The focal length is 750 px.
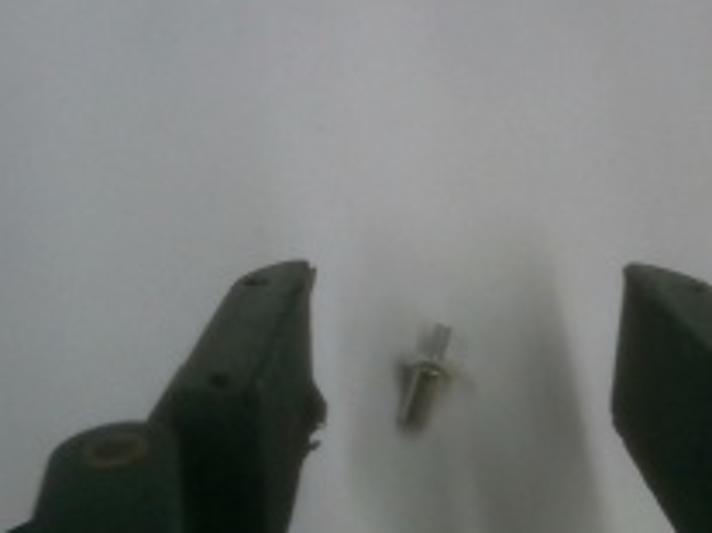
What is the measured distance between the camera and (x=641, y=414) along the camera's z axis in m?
0.084

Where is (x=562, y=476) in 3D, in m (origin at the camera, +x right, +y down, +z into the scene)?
(0.034, 0.034, 0.120)

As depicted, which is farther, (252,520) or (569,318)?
(569,318)

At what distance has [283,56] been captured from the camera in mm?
136

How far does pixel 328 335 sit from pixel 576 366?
1.65 inches

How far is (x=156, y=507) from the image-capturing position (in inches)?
2.50

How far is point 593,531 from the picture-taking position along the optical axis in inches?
4.66

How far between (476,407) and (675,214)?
0.159 ft

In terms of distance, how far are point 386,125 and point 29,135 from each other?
6.3 cm

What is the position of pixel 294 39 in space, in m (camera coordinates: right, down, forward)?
(-0.011, -0.041, 0.136)

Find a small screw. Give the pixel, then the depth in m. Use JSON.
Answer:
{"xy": [421, 373], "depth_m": 0.124}

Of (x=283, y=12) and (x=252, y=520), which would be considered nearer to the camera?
(x=252, y=520)

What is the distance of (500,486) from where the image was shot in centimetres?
12.0

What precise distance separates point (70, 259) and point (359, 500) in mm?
64

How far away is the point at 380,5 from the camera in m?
0.137

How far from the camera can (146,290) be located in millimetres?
129

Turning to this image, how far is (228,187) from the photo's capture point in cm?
13.2
